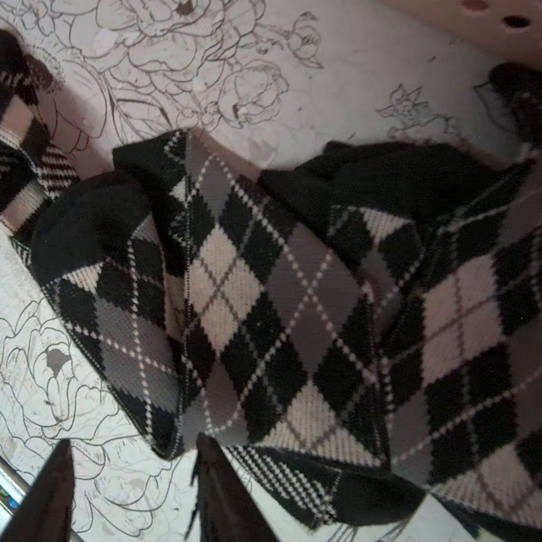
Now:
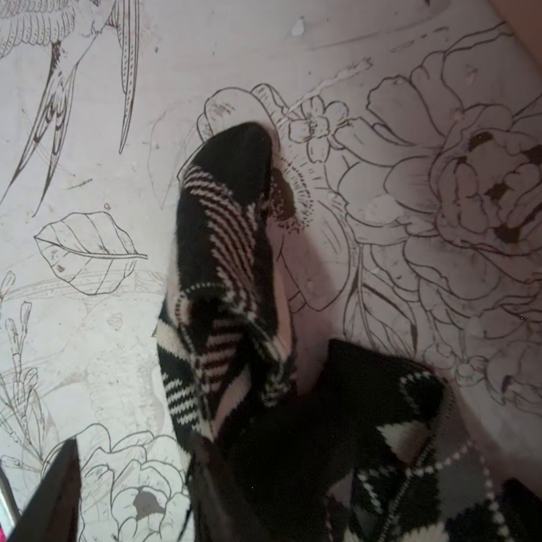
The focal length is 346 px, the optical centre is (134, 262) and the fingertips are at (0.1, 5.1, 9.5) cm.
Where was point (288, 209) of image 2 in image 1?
[47, 77]
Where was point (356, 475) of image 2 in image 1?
[161, 230]
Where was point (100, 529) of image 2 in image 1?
[34, 402]
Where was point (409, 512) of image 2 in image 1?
[197, 231]
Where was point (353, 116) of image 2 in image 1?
out of view
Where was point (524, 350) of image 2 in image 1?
[235, 80]
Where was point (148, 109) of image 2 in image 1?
out of view
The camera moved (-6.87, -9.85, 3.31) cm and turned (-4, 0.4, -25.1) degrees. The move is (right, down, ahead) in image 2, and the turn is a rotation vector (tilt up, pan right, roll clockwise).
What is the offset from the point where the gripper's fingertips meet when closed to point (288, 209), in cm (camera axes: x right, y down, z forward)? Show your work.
Match in image 1: (47, 77)
Lens distortion: small
Without the rotation = (47, 77) rotated by (4, -0.4, 25.1) degrees = (137, 24)
Parallax in y = 24 - 209 = -185 px
Pixels from centre = 24 - 262 = -238 px
Depth = (focal length · move down - pixels from centre · move ahead) / parallax = (346 · (-9.85) - (-238) · 3.31) / (-185) = (-3408.1 - (-787.78)) / (-185) = -2620.32 / (-185) = 14.2 cm
Right of the camera ≈ 6.3 cm
Down from the camera ≈ -2.0 cm
From the fingertips = (right, down, depth) - fingertips = (6.3, -2.0, 14.2) - (0.1, 5.1, 9.5) = (6.2, -7.1, 4.7) cm
Would the fingertips close on that exact spot? no
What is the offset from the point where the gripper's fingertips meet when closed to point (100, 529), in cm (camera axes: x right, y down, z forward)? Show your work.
Match in image 1: (34, 402)
Lens distortion: small
Without the rotation = (34, 402) rotated by (4, -0.4, 25.1) degrees = (-10, 321)
Parallax in y = 321 - 529 = -208 px
Pixels from centre = 321 - 262 = 59 px
Depth = (focal length · move down - pixels from centre · move ahead) / parallax = (346 · (-9.85) - 59 · 3.31) / (-208) = (-3408.1 - 195.29) / (-208) = -3603.39 / (-208) = 17.3 cm
Right of the camera ≈ -1.7 cm
Down from the camera ≈ 12.5 cm
From the fingertips = (right, down, depth) - fingertips = (-1.7, 12.5, 17.3) - (0.1, 5.1, 9.5) = (-1.8, 7.4, 7.8) cm
Would the fingertips close on that exact spot? no
